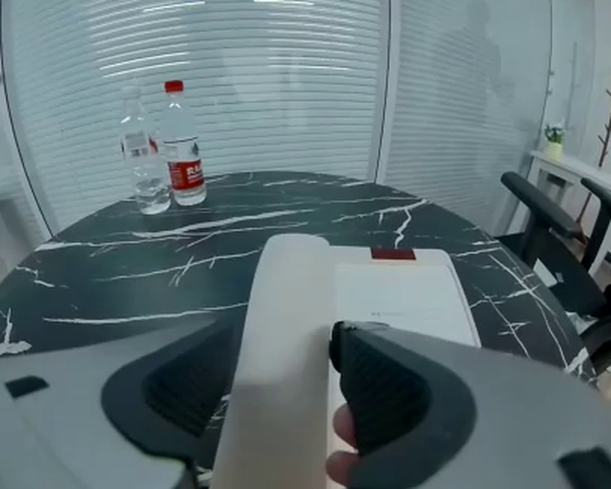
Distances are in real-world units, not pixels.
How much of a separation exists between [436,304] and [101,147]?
0.740m

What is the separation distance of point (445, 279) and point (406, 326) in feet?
0.183

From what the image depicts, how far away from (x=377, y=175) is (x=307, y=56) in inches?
15.99

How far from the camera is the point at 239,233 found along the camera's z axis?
12.87 inches

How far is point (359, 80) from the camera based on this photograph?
0.514 meters

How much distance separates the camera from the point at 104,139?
0.418m

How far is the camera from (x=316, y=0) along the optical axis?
36.5cm

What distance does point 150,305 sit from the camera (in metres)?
0.208

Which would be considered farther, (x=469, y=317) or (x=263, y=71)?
(x=263, y=71)

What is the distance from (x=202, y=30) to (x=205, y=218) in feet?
1.454

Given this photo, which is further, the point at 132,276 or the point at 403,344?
the point at 132,276

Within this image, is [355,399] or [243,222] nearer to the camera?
[355,399]

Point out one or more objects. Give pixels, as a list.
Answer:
- white handset (281, 340)

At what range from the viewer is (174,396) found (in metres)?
0.058

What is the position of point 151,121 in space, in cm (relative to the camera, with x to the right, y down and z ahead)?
(-25.4, -19.8, 29.1)

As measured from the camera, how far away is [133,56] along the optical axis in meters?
0.331

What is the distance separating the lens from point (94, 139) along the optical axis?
40.7 cm

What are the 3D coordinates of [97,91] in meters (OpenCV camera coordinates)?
(-0.508, -0.359, 0.344)
